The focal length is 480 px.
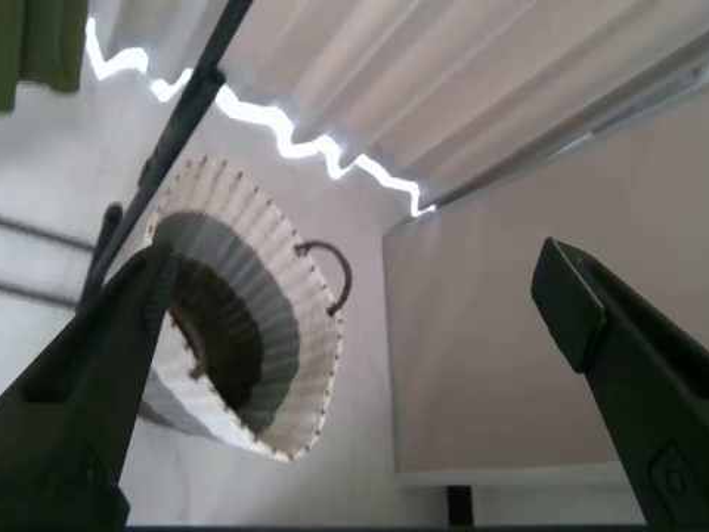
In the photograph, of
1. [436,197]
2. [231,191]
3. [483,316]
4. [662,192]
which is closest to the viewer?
[231,191]

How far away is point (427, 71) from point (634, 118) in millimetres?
550

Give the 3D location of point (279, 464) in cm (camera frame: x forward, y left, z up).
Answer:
(124.0, 19.6, -52.1)

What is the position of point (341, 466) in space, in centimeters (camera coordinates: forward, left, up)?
(134.9, 3.7, -56.5)

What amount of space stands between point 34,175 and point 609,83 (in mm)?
1538

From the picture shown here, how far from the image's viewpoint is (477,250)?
4.837 ft

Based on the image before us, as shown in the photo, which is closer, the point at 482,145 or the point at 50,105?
the point at 50,105

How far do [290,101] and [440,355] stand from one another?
921mm

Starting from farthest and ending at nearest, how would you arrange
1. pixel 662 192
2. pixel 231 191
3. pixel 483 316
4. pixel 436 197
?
1. pixel 436 197
2. pixel 483 316
3. pixel 662 192
4. pixel 231 191

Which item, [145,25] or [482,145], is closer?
[145,25]

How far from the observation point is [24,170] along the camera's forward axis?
3.476 feet

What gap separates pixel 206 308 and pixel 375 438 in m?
0.671

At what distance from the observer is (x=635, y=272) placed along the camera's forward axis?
113.2 centimetres

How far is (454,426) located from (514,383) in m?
0.215

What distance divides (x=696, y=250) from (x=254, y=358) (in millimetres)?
990

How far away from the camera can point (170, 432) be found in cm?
110.0

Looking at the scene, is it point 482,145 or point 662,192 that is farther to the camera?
point 482,145

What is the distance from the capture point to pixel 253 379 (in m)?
1.097

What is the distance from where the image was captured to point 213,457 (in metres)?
1.144

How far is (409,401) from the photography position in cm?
148.7

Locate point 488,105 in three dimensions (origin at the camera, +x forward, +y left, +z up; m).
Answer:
(1.514, -0.412, 0.497)

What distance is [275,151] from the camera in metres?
1.563

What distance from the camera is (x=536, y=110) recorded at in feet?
4.974
